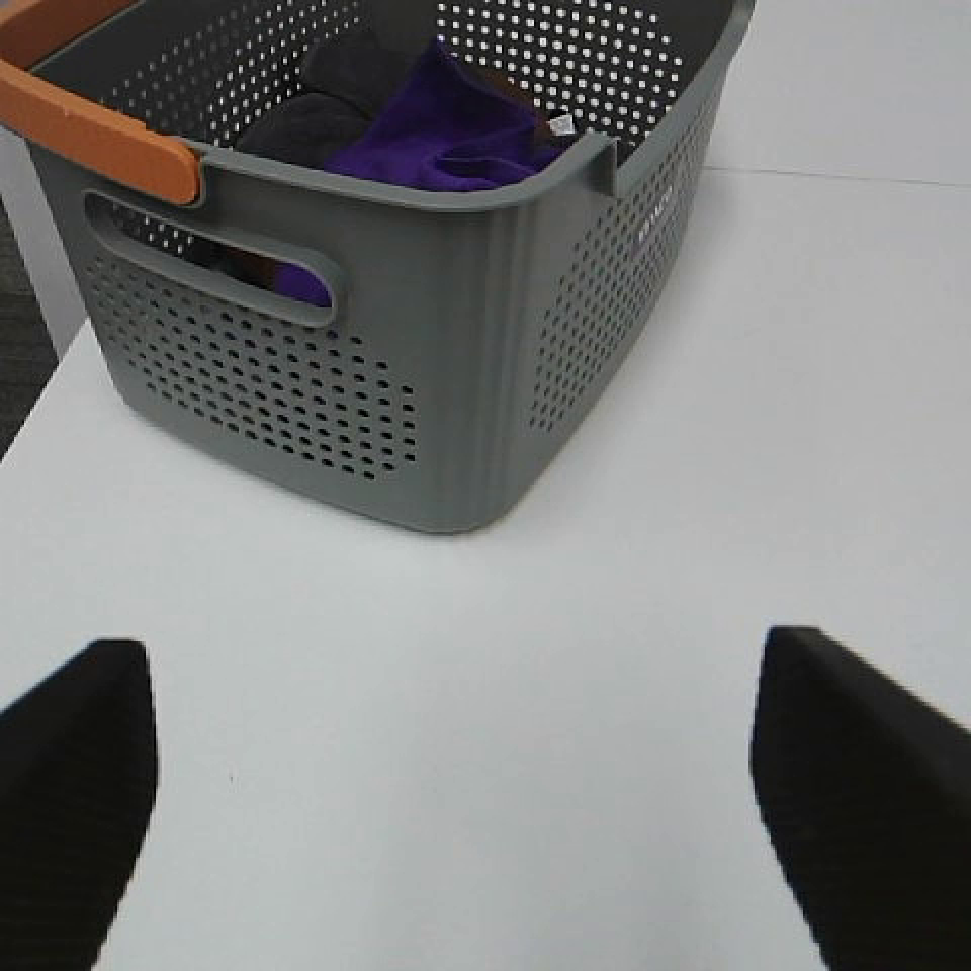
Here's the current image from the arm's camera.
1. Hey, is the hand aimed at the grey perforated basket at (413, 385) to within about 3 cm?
No
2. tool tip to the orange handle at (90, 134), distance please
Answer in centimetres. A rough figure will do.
About 30 cm
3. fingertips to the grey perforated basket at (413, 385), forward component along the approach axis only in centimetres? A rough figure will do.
About 27 cm
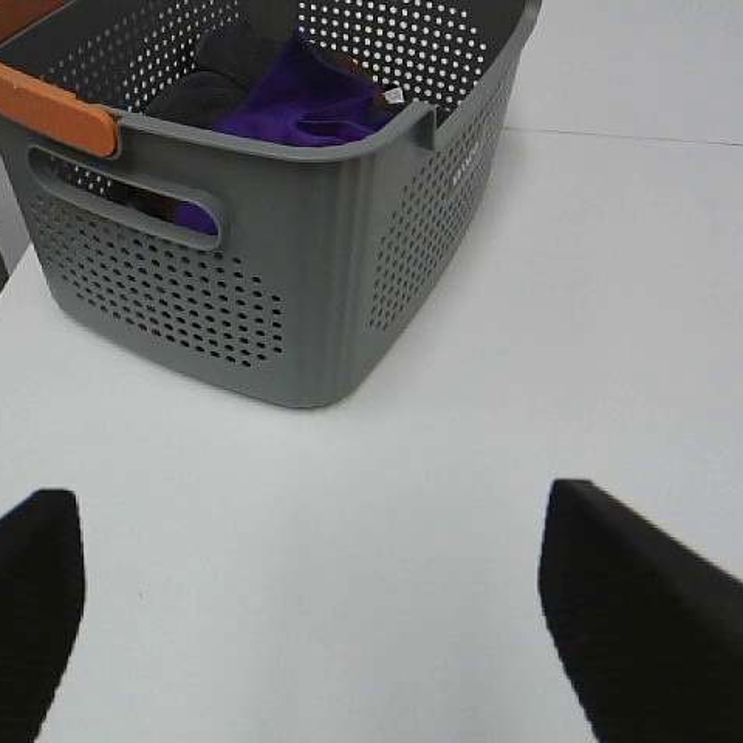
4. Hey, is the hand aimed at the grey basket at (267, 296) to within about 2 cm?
No
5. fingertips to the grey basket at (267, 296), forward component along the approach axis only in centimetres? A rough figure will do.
About 27 cm
